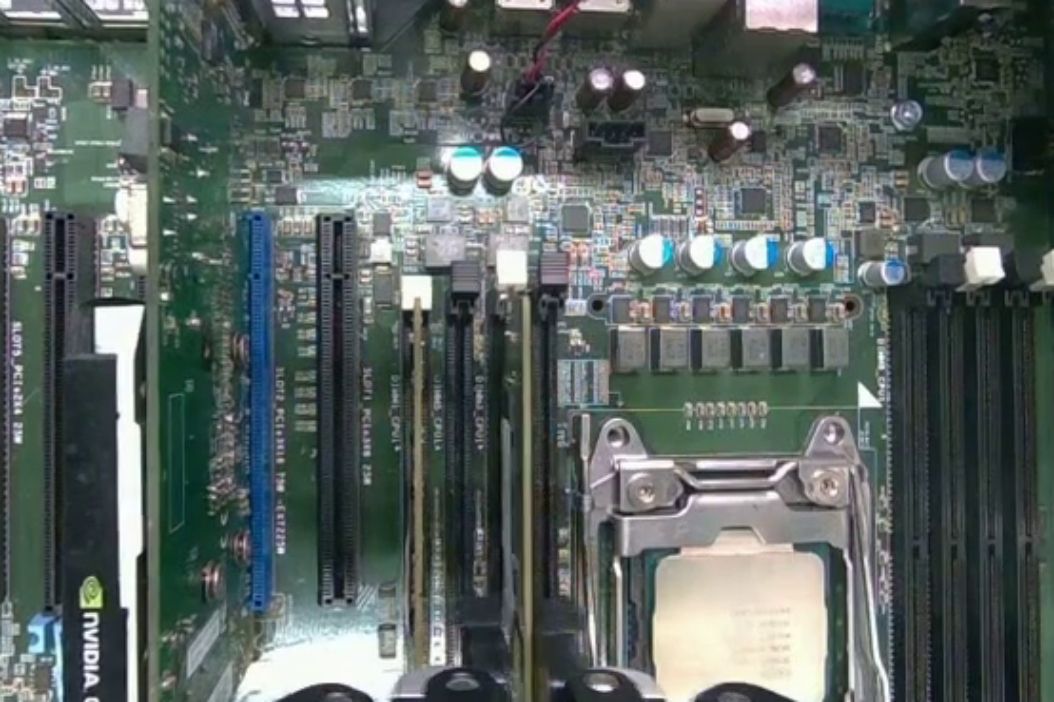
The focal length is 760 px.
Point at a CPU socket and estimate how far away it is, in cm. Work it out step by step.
Position in the image: (737, 609)
Endpoints: (581, 575), (874, 575)
Span in the image = 874 − 581 = 293 px
Physical span ≈ 7.4 cm
Depth = focal length × physical span / span in the image = 760 × 7.4 / 293 = 19.2 cm
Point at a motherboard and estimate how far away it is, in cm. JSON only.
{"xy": [341, 107], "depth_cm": 18.2}
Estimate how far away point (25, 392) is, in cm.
17.3
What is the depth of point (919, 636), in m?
0.189
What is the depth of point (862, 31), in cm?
19.3
